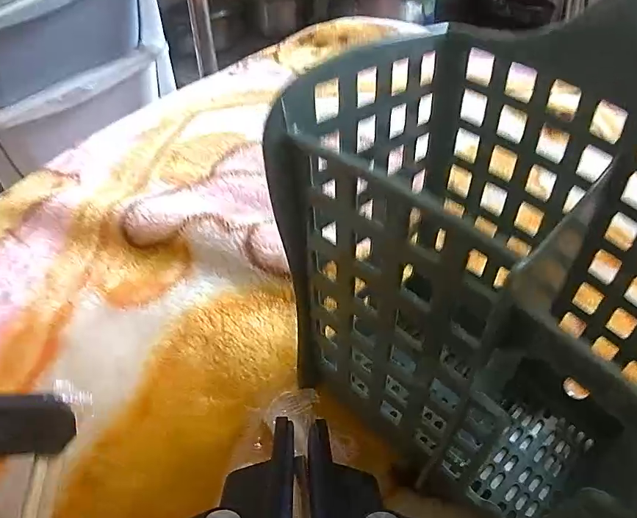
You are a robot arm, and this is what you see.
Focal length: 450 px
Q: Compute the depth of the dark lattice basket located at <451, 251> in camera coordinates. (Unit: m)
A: 0.08 m
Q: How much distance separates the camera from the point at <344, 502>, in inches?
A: 3 in
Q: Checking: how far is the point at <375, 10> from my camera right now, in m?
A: 0.81 m
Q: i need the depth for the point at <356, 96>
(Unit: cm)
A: 11 cm
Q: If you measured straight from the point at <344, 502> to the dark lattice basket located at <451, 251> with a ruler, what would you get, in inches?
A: 2 in
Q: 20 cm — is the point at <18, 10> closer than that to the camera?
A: nope
